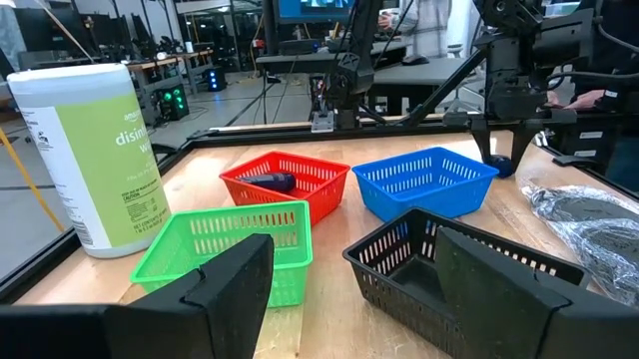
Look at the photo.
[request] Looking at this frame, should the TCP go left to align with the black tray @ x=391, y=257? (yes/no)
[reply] No
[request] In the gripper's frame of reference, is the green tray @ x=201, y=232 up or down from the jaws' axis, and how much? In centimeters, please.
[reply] Move 12.8 cm down.
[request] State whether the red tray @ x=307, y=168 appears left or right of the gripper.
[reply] That's left.
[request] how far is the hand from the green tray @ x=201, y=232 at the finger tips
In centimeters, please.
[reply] About 31.0 cm straight-line.
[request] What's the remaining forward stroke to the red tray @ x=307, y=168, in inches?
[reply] 15.6 in.
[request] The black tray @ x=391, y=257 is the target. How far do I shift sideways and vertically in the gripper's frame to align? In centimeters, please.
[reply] Move 6.2 cm right and 13.3 cm down.
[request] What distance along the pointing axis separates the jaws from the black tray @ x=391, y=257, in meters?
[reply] Around 0.193 m to go.
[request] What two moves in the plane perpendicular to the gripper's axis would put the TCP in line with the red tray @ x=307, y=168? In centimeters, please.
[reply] Go 3.6 cm left and 9.9 cm down.
